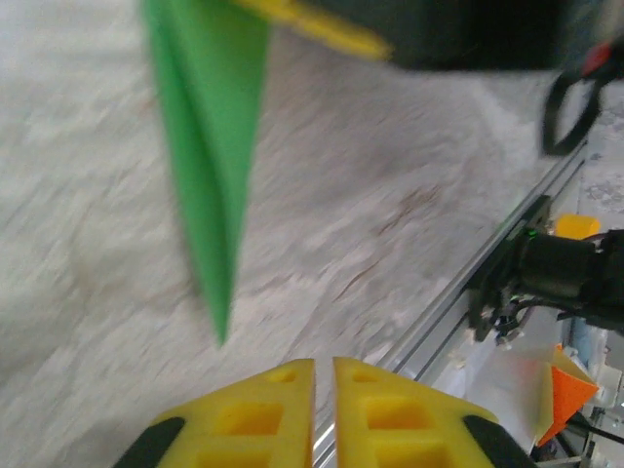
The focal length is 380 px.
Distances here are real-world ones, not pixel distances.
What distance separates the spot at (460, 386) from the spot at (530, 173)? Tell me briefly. They're about 22.3 centimetres apart.
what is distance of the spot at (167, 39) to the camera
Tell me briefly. Maybe 10.6 centimetres.
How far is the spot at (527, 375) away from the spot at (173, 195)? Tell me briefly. Somewhere around 61.4 centimetres.
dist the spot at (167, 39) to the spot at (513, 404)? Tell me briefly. Roughly 60.1 centimetres.
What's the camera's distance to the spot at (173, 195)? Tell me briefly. About 11.7 centimetres from the camera.
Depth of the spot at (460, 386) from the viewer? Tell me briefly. 34.4 centimetres, roughly.
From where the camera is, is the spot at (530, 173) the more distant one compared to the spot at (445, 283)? yes
